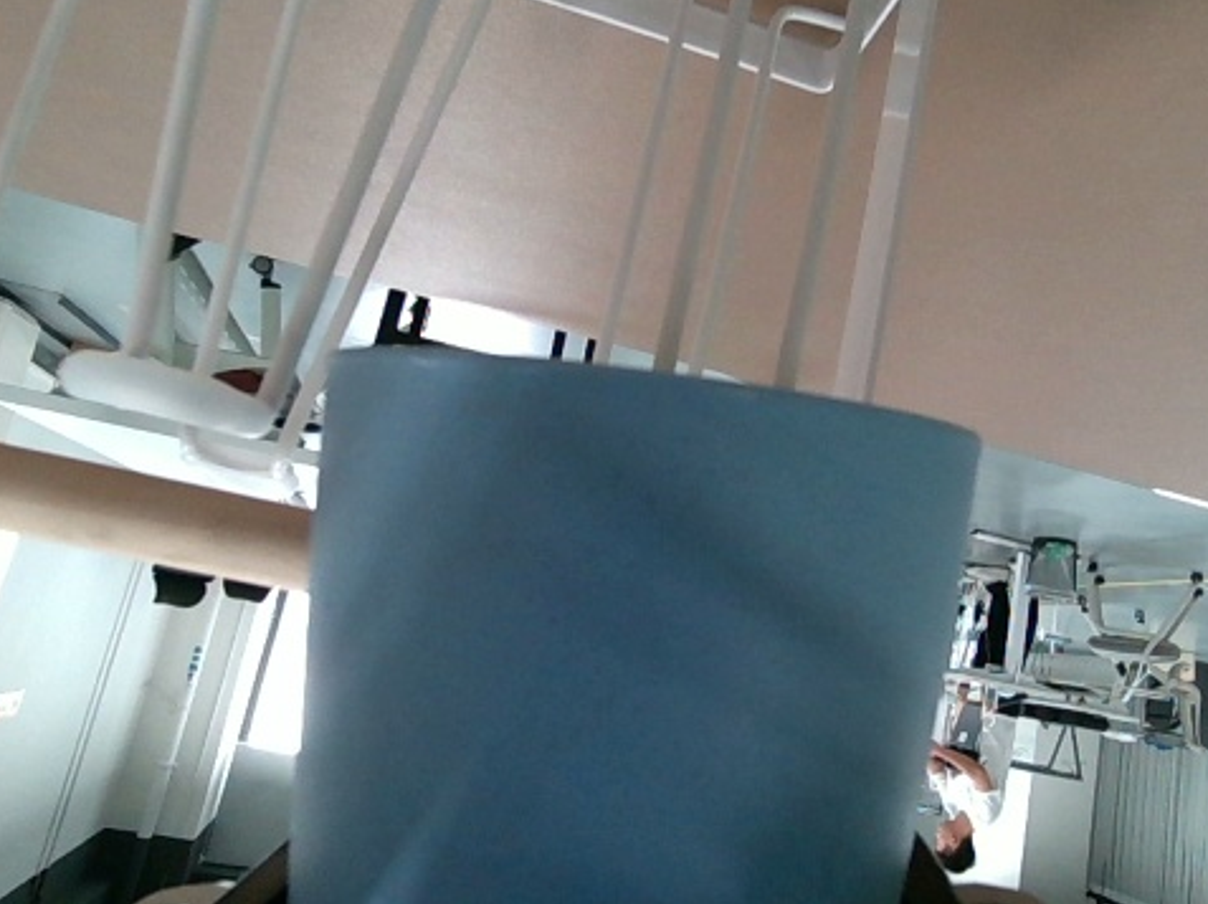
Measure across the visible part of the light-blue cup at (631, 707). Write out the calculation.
Actual size ≈ 6.3 cm
Endpoints: (306, 685), (930, 729)
Size in the image = √((930 − 306)² + (729 − 685)²) = 626 px
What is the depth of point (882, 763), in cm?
9.5
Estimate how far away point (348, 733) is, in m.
0.090
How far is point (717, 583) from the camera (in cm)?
8.3
